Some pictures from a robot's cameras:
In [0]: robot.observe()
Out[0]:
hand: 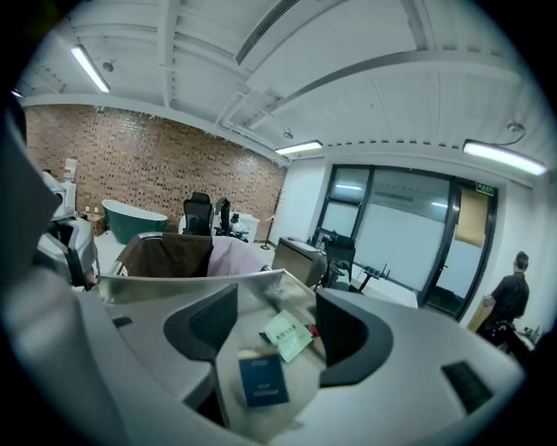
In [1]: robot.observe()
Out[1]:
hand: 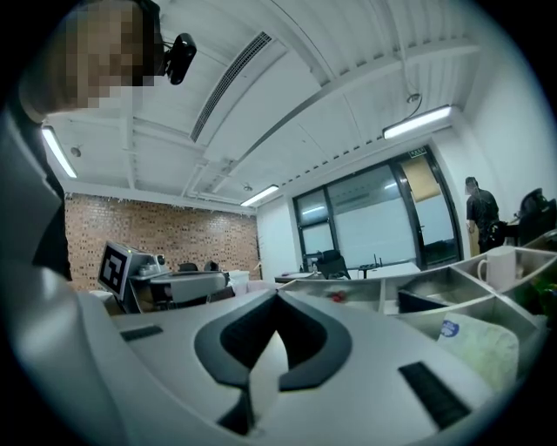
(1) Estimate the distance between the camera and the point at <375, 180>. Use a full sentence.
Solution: The point at <375, 180> lies at roughly 7.9 feet from the camera.
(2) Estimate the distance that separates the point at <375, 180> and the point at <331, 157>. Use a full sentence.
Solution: From the point at <375, 180> to the point at <331, 157> it is 3.6 feet.
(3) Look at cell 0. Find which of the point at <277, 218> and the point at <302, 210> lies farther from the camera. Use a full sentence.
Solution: Between the point at <277, 218> and the point at <302, 210>, the greater distance from the camera belongs to the point at <277, 218>.
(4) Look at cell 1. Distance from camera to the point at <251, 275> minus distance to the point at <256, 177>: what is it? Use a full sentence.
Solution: The offset in depth of the point at <251, 275> relative to the point at <256, 177> is 2.9 feet.
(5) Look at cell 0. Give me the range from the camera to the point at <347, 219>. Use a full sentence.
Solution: The distance between the camera and the point at <347, 219> comes out to 8.7 feet.
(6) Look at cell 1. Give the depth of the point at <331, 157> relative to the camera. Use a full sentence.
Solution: From where the picture was taken, the point at <331, 157> is about 8.2 feet away.
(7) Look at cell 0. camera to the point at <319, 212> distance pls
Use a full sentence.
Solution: Looking through the camera, the point at <319, 212> is about 10.2 feet away.
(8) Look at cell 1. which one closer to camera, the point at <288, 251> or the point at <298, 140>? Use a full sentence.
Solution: From the camera's viewpoint, the closer of the point at <288, 251> and the point at <298, 140> is the point at <298, 140>.
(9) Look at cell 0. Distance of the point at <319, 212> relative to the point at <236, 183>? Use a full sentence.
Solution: A string stretched from the point at <236, 183> to the point at <319, 212> would measure 7.3 feet.
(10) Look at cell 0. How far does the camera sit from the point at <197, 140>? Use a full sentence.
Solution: The depth of the point at <197, 140> is 7.9 feet.
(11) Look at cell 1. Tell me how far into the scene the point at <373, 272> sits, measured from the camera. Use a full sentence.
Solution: Measured from the camera, the point at <373, 272> is 6.7 feet away.
